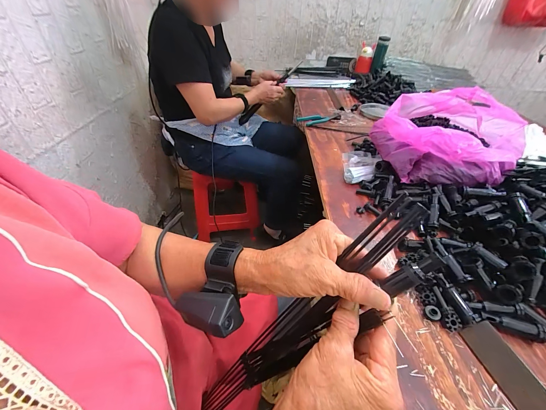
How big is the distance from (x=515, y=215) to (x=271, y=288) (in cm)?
43.6

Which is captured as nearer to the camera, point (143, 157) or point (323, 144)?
point (323, 144)

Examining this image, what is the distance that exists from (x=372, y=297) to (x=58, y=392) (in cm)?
23.3

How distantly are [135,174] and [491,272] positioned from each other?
1343 millimetres

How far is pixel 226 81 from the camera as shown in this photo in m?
0.875

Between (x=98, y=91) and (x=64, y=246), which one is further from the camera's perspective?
(x=98, y=91)

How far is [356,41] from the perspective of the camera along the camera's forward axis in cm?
126.5

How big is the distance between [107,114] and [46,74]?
0.244 metres

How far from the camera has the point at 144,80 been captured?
1142mm

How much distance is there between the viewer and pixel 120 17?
3.133 feet

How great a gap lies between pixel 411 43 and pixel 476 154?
1210 millimetres

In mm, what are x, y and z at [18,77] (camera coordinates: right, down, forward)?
(-657, -330, 605)

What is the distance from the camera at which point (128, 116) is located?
1069mm

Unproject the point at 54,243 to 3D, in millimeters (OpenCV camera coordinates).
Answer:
(-157, 28, 168)

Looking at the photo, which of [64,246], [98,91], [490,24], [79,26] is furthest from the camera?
[490,24]

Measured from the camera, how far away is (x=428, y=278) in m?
0.339

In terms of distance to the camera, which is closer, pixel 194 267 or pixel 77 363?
pixel 77 363

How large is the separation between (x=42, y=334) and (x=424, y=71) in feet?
5.204

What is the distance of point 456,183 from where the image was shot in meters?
0.450

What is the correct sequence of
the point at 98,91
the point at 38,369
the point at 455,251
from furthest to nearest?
the point at 98,91, the point at 455,251, the point at 38,369

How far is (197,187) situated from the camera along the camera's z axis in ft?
3.692

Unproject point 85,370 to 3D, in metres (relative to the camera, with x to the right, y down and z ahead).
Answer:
(-0.128, 0.113, 0.160)

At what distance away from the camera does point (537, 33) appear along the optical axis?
116.3cm
